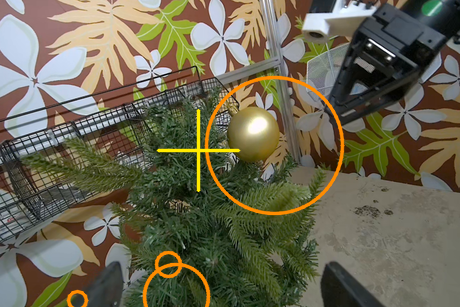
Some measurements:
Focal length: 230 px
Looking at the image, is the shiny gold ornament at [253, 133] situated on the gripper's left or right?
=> right
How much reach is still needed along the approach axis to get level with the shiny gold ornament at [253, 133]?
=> 15.3 centimetres
